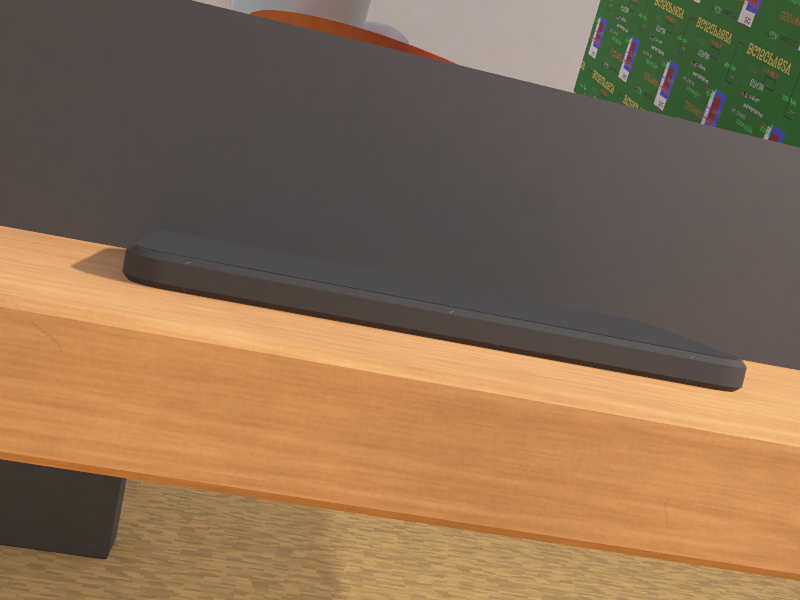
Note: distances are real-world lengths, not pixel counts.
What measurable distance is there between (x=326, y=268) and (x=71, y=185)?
83 mm

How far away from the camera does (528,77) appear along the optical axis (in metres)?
3.75

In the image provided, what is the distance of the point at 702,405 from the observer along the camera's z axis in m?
0.21

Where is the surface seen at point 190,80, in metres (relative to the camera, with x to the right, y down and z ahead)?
(-0.062, -0.065, 0.290)

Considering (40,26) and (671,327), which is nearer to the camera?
(40,26)

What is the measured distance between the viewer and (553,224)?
32.0 centimetres

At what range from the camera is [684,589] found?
7.975 feet

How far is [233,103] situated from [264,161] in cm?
1.9

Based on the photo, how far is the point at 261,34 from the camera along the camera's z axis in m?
0.29

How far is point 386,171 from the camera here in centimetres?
30.6

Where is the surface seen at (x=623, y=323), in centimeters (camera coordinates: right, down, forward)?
(6.5, 0.7, 28.5)

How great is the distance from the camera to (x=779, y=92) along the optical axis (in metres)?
0.41

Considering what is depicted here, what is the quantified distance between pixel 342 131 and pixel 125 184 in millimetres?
67

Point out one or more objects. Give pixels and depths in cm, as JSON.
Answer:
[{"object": "phone", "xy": [424, 309], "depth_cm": 22.6}]

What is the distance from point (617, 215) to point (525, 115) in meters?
0.05

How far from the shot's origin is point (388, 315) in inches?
8.84

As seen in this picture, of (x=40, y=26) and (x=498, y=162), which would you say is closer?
(x=40, y=26)
